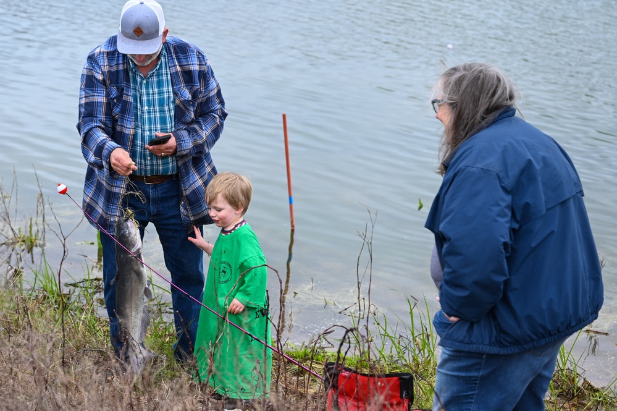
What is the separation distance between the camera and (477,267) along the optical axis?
89.9 inches

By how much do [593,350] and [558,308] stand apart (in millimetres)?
3274

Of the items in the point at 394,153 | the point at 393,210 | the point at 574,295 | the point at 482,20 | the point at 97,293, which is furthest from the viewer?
the point at 482,20

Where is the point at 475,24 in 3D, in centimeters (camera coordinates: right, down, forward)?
(397, -429, 1666)

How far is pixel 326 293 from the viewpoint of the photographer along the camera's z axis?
607 cm

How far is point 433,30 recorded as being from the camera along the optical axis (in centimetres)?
1597

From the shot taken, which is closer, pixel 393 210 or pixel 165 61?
pixel 165 61

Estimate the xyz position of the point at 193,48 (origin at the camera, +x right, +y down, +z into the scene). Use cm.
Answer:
(-60, -81, 363)

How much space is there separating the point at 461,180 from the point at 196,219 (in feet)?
5.74

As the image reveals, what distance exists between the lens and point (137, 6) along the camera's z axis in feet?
11.4

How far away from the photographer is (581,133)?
33.3 ft

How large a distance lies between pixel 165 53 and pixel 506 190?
1981mm

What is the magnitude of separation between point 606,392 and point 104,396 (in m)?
3.05

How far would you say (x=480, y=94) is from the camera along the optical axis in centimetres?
250

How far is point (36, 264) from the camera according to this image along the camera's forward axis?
5.86m

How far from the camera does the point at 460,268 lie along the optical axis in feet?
7.59

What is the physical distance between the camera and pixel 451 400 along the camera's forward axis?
8.52 ft

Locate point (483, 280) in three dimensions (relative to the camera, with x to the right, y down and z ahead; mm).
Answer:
(570, 246, 2293)

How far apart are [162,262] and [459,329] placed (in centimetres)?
414

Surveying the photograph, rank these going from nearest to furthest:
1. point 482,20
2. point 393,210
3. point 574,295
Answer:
point 574,295 → point 393,210 → point 482,20

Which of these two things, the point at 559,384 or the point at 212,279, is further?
the point at 559,384

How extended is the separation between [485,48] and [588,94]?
2.97m

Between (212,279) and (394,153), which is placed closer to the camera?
(212,279)
